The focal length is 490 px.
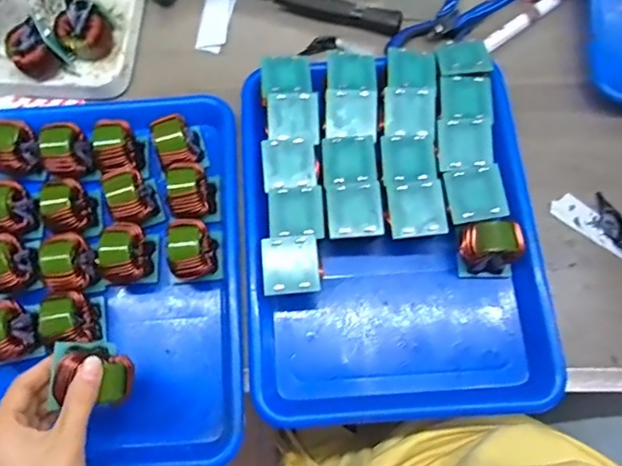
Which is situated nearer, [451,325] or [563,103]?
[451,325]

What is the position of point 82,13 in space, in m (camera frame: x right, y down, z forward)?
(-0.212, -0.205, 0.456)

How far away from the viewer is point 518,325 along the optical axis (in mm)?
415

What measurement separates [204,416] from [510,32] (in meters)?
0.479

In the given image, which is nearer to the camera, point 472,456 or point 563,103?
point 472,456

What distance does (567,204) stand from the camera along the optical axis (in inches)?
18.04

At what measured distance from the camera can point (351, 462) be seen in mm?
439

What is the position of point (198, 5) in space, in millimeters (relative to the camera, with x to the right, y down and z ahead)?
(-123, -250, 543)

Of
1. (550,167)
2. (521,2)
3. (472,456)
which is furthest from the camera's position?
(521,2)

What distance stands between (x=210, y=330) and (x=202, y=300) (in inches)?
1.09

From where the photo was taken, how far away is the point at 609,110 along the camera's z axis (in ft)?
1.582

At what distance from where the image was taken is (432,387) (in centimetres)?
40.7

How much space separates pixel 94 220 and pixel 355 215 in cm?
24.3

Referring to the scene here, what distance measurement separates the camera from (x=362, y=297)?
438 millimetres

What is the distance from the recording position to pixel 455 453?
0.339 m

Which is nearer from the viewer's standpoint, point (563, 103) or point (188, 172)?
point (188, 172)

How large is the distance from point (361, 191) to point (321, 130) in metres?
0.072

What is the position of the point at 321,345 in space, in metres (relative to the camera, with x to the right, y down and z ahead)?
(0.009, 0.097, 0.420)

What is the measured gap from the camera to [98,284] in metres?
0.427

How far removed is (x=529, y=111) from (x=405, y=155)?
0.158 metres

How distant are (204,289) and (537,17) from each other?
0.435 meters

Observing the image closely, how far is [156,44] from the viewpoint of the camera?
0.524 metres

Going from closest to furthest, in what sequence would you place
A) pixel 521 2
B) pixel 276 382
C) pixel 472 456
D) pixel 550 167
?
pixel 472 456 → pixel 276 382 → pixel 550 167 → pixel 521 2
